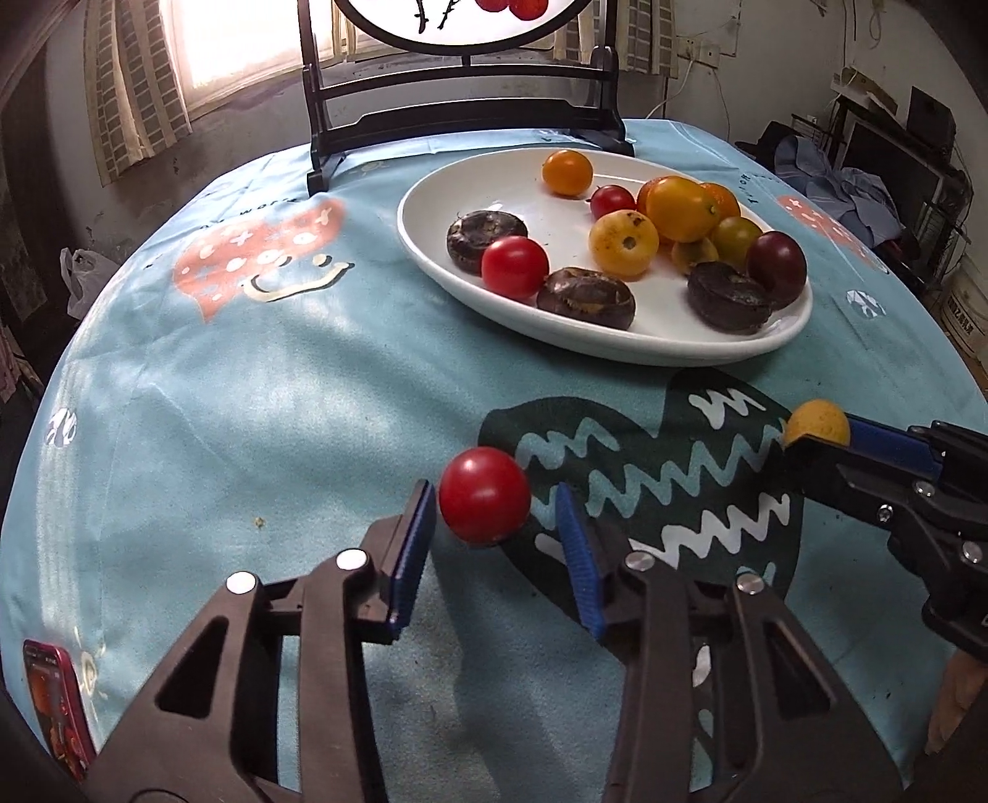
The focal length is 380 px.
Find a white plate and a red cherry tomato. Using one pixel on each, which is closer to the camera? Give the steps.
White plate: at (618, 353), depth ≈ 13.3 cm
Red cherry tomato: at (485, 498), depth ≈ 10.6 cm
Comparison: 10.6 < 13.3
Closer: red cherry tomato
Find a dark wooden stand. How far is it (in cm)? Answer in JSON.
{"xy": [464, 105], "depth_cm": 34.3}
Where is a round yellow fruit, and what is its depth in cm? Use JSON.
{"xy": [817, 422], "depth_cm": 8.7}
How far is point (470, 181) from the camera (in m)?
0.250
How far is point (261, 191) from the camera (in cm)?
34.4
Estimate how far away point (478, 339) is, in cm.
16.9
